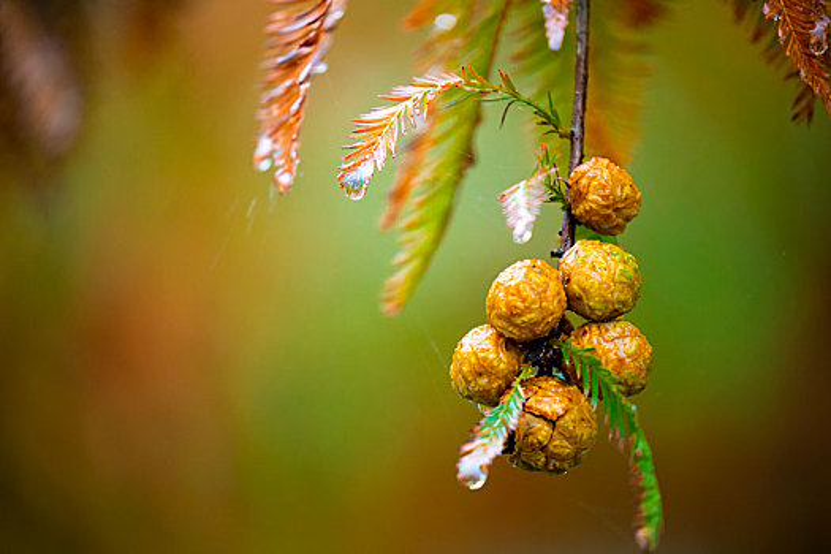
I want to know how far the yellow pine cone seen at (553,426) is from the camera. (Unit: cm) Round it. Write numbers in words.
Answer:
Twenty-five centimetres
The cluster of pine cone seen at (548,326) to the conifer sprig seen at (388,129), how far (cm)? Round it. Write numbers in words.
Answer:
Seven centimetres
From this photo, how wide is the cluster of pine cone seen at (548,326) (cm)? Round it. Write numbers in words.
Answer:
Five centimetres
